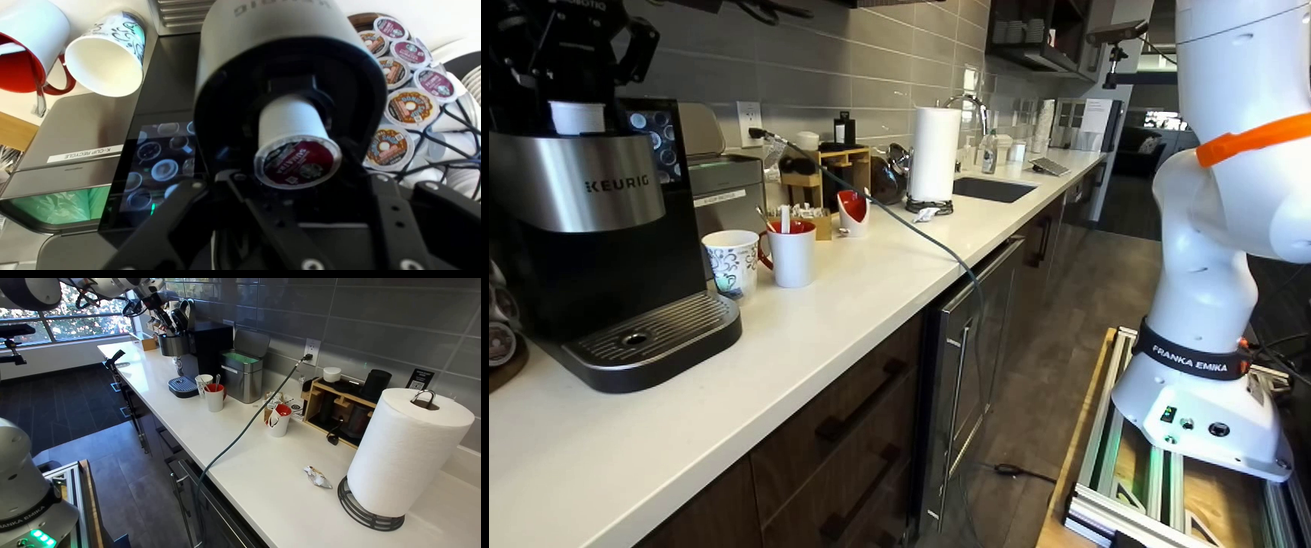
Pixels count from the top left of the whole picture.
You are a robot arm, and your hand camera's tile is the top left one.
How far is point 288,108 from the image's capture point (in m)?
0.146

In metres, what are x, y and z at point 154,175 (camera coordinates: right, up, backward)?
(-0.072, -0.033, -0.228)

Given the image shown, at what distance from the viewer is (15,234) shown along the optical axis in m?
0.575

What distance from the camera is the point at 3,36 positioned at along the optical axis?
332 millimetres

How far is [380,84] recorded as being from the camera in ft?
0.508

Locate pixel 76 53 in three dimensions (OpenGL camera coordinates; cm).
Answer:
(-19.6, 9.8, -32.6)

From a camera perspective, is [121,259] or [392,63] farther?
[392,63]

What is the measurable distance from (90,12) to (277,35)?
1.238ft

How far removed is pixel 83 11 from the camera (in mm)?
396

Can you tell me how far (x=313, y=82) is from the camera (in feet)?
0.492

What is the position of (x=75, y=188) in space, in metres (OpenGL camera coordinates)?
(-0.214, -0.068, -0.353)

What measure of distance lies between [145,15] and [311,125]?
35.9 cm

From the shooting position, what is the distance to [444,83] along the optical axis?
305 millimetres

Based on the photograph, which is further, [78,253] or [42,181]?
[78,253]

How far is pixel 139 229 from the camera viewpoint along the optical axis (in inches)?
3.61

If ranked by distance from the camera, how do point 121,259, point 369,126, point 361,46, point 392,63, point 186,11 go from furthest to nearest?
point 186,11
point 392,63
point 369,126
point 361,46
point 121,259

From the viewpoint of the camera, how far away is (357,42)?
142mm

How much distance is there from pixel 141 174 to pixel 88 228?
0.288 metres

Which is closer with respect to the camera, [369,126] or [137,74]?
[369,126]

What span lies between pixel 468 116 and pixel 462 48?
19.9 cm

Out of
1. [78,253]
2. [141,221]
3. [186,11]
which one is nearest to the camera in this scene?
[141,221]

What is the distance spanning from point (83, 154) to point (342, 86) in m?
0.370

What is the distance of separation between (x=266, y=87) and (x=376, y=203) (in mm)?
82
